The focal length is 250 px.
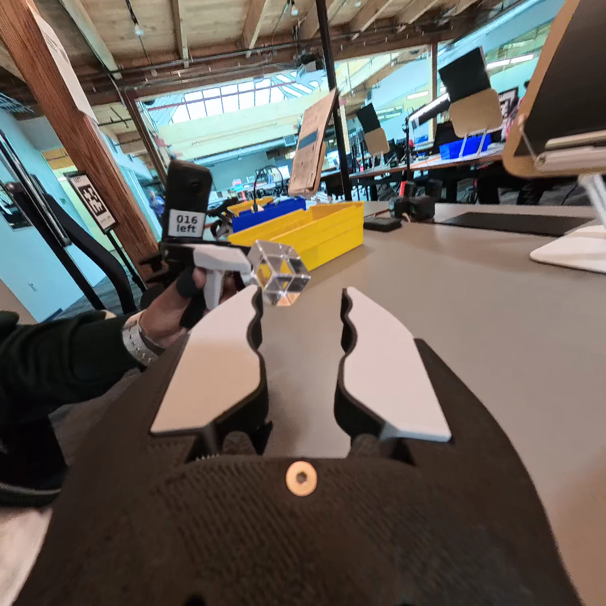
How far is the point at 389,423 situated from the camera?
2.56 inches

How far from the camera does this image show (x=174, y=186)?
26.8 centimetres

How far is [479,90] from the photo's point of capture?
1547 mm

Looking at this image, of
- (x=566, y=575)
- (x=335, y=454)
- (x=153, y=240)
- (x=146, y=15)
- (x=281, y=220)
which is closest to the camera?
(x=566, y=575)

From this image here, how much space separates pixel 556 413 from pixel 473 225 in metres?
0.500

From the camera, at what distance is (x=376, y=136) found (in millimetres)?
2556

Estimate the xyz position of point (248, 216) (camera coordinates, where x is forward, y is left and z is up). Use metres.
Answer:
(0.914, 0.197, 0.311)

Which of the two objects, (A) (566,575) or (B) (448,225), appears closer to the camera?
(A) (566,575)

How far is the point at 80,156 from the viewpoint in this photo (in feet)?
4.682

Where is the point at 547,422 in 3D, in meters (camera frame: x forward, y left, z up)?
(0.186, -0.179, -0.087)

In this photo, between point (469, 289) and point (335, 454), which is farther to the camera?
point (469, 289)

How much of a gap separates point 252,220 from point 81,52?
18.825 feet

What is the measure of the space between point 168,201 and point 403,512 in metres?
0.317

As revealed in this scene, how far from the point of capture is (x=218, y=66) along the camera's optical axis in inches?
193.13

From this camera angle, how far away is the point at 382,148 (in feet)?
8.428

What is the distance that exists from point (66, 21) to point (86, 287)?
5236mm

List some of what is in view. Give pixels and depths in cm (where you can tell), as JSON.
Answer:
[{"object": "white labelled sticker", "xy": [186, 223], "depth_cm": 29.6}, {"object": "metal-link watch band", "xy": [139, 342]}]

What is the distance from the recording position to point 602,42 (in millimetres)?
281
